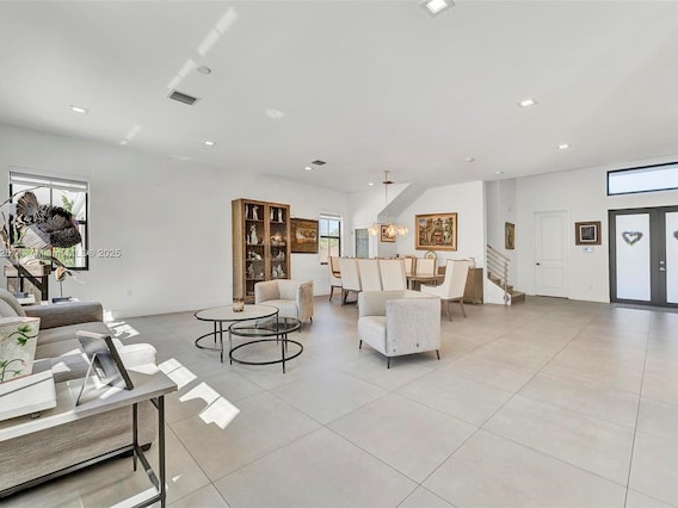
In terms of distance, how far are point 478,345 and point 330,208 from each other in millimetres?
5856

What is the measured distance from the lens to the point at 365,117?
164 inches

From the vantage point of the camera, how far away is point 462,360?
352 cm

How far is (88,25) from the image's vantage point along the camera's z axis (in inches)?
98.9

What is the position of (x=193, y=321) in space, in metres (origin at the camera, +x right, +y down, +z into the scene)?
(-2.42, 1.13, 5.51)

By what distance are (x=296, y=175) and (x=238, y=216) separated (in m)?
1.64

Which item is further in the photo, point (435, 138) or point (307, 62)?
point (435, 138)

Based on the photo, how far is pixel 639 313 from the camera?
5.98 meters

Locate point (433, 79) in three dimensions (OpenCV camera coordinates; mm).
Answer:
(954, -1746, 3195)

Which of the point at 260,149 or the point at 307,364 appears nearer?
the point at 307,364

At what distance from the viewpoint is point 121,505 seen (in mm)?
1585

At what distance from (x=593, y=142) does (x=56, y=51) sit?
6924 millimetres

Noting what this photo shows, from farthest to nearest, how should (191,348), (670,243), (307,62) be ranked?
(670,243), (191,348), (307,62)

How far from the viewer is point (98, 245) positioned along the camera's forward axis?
5.41 meters

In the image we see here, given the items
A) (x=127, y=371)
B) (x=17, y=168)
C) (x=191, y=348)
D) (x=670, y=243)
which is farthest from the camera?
(x=670, y=243)

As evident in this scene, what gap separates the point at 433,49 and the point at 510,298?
6072 millimetres

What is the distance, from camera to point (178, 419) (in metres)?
2.39

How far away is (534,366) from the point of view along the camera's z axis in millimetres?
3305

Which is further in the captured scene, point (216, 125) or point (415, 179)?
point (415, 179)

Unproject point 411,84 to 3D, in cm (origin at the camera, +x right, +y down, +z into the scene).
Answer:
(75, -175, 330)

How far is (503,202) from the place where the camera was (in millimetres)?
8337

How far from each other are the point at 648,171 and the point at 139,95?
9.38 metres

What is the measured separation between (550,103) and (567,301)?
567cm
